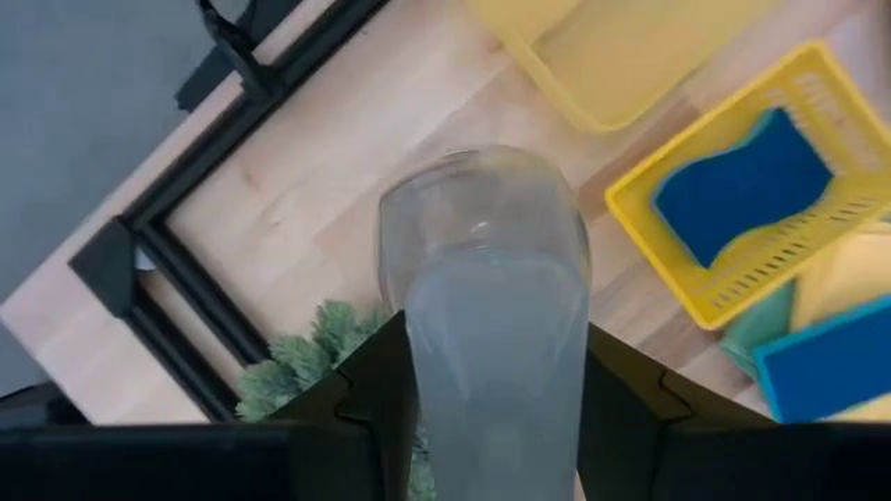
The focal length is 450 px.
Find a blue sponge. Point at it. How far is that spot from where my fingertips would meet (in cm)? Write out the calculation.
Where the fingertips would meet: at (490, 333), depth ≈ 11.0 cm
Blue sponge: at (734, 192), depth ≈ 31.5 cm
Forward = object depth − fingertip depth = 31.5 − 11.0 = 20.5 cm
Right of the fingertips ≈ 19.1 cm
Down from the fingertips ≈ -6.3 cm
Distance = √(forward² + right² + down²) = √(20.5² + 19.1² + (-6.3)²) = 28.7 cm
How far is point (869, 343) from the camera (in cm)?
30.9
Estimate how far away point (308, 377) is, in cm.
25.7
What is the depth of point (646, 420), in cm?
6.3
